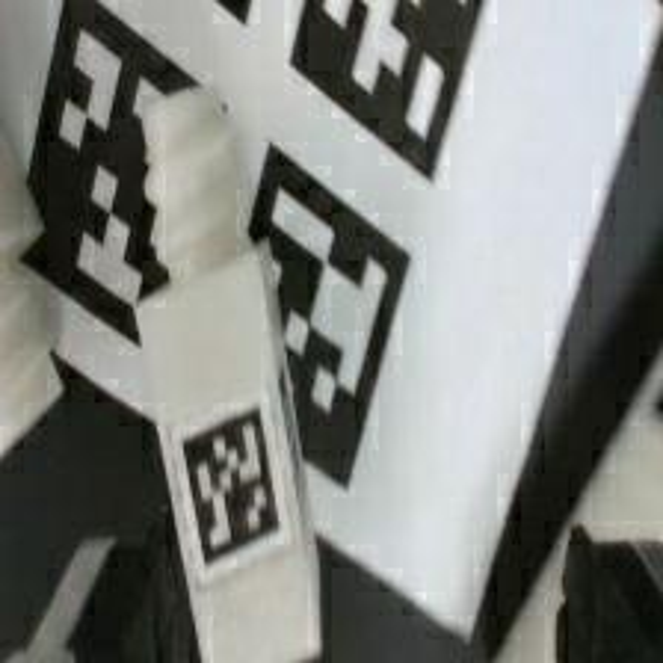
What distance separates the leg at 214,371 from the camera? 4.5 inches from the camera.
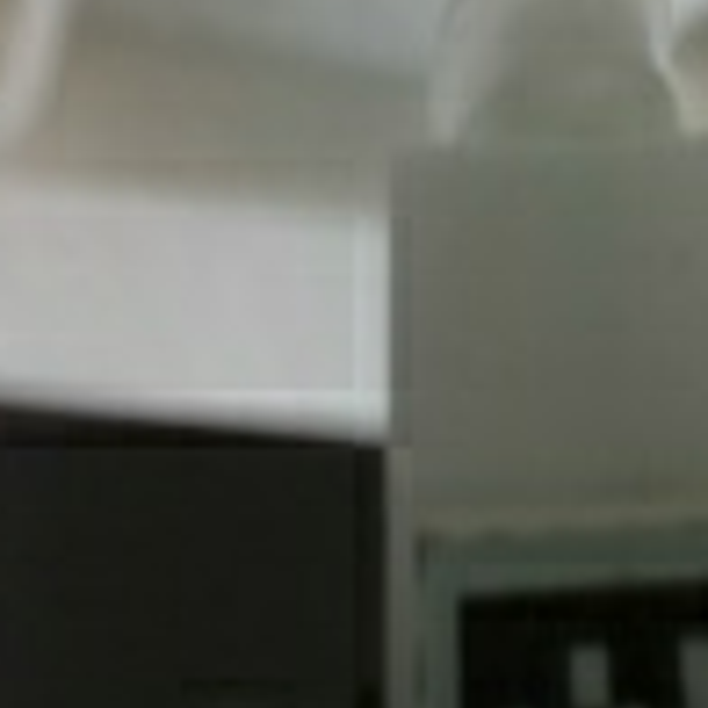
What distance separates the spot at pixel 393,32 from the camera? 7.8 inches from the camera.
